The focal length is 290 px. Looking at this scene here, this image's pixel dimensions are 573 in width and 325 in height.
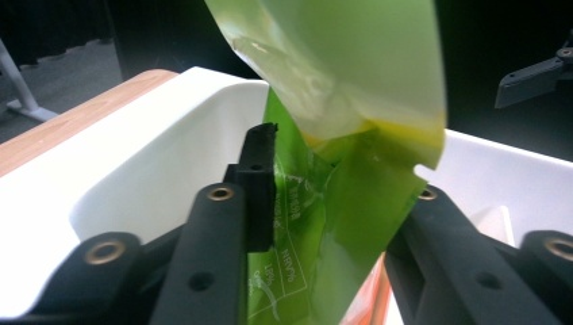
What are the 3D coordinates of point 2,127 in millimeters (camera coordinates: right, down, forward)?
(-1264, -154, 1295)

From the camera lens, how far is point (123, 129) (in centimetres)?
29.6

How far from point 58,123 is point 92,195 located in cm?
27.7

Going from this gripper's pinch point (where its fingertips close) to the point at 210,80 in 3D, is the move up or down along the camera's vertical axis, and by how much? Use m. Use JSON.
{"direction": "up", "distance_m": 0.104}

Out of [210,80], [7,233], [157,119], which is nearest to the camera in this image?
[7,233]

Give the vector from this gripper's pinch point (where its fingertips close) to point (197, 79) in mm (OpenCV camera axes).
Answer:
(-122, -106, 281)

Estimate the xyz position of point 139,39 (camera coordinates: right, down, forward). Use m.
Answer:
(-0.582, -0.486, 1.154)

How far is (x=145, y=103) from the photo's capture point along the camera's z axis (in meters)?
0.335

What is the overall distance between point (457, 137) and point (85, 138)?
31.2 centimetres

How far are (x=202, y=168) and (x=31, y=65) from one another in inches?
87.27

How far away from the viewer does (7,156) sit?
10.84 inches

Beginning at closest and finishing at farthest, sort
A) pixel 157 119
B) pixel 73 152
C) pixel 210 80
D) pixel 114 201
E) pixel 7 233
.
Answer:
pixel 114 201, pixel 7 233, pixel 73 152, pixel 157 119, pixel 210 80

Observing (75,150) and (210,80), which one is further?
(210,80)

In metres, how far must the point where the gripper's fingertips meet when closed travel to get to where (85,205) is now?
0.087

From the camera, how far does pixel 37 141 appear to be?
29.4 cm

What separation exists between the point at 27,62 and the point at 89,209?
2.224m

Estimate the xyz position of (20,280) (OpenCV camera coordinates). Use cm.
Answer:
(-15.9, 7.1, 17.5)

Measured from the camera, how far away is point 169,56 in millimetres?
1252

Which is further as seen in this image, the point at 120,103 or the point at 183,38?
the point at 183,38

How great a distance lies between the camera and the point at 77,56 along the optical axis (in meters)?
1.921

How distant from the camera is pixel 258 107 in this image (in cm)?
18.9

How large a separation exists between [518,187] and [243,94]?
0.529 feet

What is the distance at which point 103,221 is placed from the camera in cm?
12.3

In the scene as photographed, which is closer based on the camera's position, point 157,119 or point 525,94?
point 525,94

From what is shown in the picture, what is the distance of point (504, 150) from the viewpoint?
0.147m

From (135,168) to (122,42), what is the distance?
1.235m

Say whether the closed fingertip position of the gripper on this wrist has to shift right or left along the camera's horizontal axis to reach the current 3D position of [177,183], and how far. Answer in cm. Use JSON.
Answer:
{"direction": "left", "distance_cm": 6.5}
